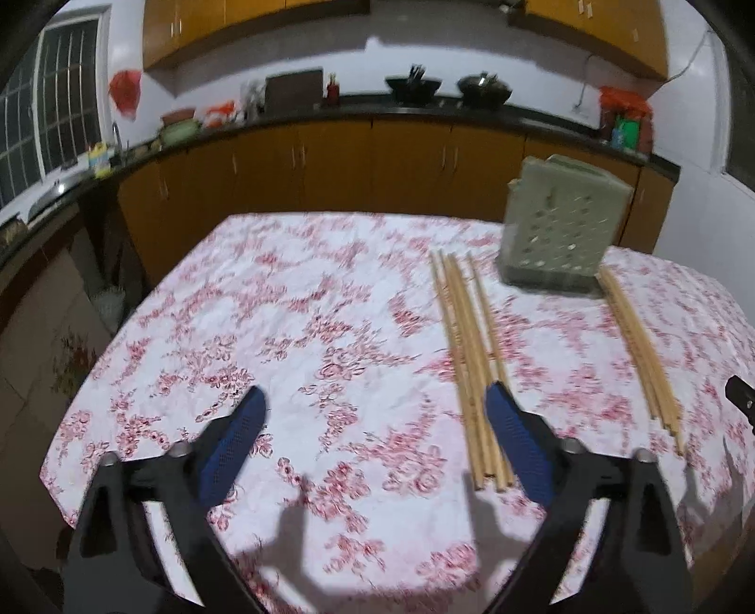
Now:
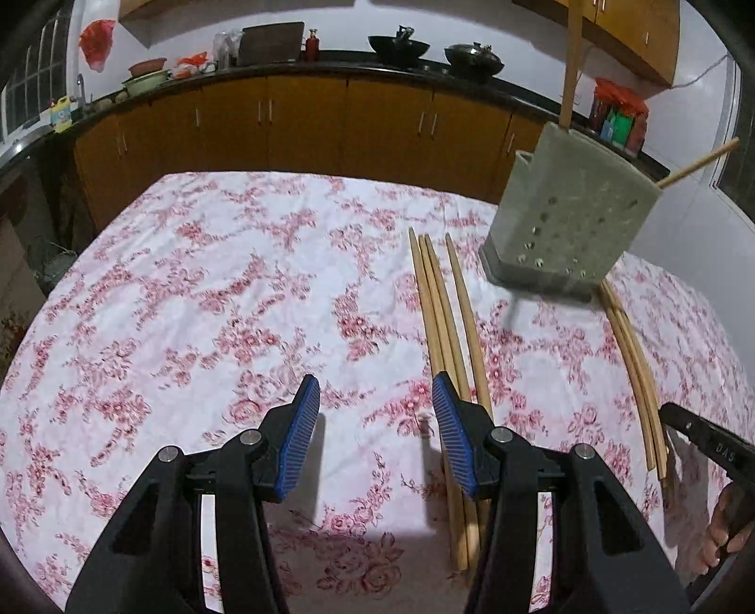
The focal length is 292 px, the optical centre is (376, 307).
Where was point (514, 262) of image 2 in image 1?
[519, 266]
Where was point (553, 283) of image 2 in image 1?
[554, 280]
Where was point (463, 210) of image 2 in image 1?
[481, 233]
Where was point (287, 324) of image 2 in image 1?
[357, 317]
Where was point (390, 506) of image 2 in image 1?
[435, 427]
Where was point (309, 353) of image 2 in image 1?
[374, 334]
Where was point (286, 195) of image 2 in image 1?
[340, 231]
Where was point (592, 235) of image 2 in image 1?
[577, 236]
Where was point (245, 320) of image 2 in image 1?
[325, 316]
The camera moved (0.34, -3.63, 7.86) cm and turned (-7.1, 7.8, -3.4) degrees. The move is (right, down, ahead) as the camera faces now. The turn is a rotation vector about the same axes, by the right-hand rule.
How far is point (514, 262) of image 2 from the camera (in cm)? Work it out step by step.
In image 1: (519, 266)
Lens distortion: too large to triangulate
Estimated depth ≈ 22.2 cm
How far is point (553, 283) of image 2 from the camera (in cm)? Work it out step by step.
In image 1: (554, 280)
Lens distortion: too large to triangulate
Estimated depth ≈ 23.3 cm
